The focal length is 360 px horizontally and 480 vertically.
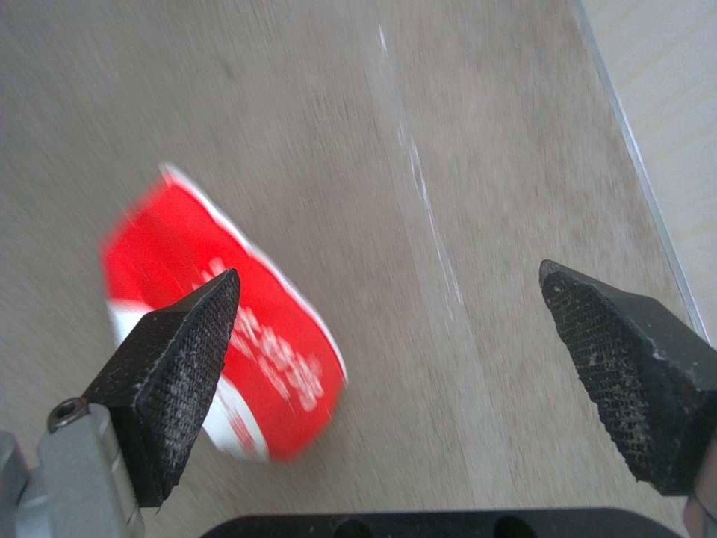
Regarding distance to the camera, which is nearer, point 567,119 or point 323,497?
point 323,497

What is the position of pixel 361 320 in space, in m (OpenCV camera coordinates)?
(0.001, 0.035, 0.334)

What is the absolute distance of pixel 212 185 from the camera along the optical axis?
29.9cm

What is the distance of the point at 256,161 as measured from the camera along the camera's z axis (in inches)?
12.67

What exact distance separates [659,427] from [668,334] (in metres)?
0.016

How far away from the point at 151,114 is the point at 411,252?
24.9 cm

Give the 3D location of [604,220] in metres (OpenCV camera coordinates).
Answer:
(0.350, -0.053, 0.516)

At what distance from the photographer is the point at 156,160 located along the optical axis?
28.7 centimetres

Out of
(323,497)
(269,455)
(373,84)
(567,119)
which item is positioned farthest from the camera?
(567,119)

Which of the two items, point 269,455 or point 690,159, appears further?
point 690,159

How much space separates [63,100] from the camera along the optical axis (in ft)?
0.868

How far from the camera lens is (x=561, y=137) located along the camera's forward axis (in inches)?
20.18

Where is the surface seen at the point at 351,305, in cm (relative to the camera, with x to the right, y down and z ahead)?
(-0.8, 2.4, 33.2)

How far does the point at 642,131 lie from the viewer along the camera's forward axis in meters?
0.581

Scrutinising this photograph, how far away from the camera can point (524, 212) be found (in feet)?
1.484

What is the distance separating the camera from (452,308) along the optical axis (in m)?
0.382

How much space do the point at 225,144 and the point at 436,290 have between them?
0.228 metres

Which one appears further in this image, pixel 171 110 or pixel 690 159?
pixel 690 159

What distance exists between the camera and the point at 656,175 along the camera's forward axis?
1.898 feet

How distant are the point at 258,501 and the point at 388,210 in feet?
0.749

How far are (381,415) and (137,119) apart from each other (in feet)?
0.894

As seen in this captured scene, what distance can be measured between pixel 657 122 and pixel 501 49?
0.925 feet

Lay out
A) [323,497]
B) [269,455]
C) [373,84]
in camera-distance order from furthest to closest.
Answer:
[373,84] → [323,497] → [269,455]
